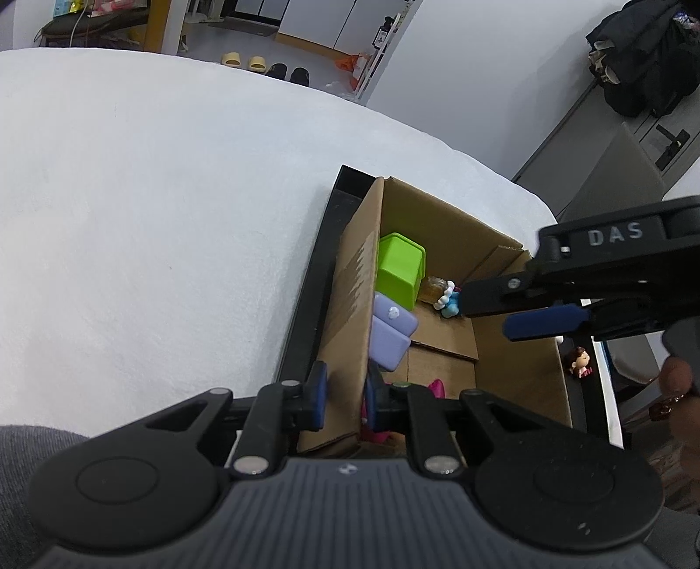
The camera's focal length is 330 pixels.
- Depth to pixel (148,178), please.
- about 27.8 centimeters
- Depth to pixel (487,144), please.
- about 148.0 centimeters
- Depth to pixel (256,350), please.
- about 22.8 centimeters
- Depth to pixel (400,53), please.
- about 116.9 centimeters
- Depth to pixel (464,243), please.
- about 27.9 centimeters
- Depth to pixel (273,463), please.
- about 6.1 centimeters
